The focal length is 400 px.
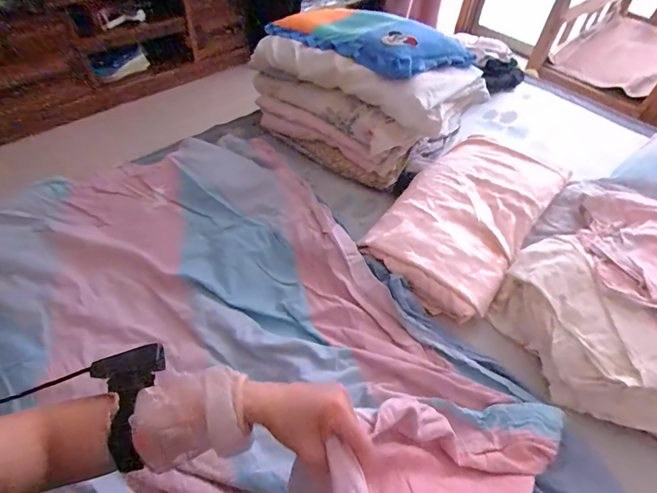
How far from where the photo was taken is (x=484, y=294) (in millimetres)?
791

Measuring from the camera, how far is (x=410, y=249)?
2.708 ft

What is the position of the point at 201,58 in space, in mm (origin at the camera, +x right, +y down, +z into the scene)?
(-677, -1004, 2147)

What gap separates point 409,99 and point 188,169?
54.2cm

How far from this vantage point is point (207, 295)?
2.521 feet

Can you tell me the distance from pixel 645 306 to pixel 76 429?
82.6 centimetres

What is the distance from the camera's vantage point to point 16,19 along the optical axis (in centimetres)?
137.5

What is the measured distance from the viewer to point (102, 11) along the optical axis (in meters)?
1.535

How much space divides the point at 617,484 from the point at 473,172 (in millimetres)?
655

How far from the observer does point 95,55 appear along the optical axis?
1685mm

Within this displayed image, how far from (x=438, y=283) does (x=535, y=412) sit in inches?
10.30

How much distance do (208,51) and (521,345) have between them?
214.5cm

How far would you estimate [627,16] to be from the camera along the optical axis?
202.2 centimetres

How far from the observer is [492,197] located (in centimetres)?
91.5

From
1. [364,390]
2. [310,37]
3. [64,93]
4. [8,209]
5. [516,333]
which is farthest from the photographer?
[64,93]

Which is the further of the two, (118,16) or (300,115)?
(118,16)

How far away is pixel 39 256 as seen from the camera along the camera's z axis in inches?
30.61

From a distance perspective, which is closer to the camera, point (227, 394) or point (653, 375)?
point (227, 394)

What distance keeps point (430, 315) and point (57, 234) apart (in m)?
0.779

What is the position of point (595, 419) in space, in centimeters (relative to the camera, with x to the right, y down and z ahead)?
(45.1, 29.2, 67.8)

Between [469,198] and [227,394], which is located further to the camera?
[469,198]

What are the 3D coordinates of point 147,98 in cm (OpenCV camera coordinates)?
(-86.3, -70.6, 191.7)

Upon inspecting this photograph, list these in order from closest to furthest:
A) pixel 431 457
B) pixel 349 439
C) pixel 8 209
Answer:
pixel 349 439
pixel 431 457
pixel 8 209
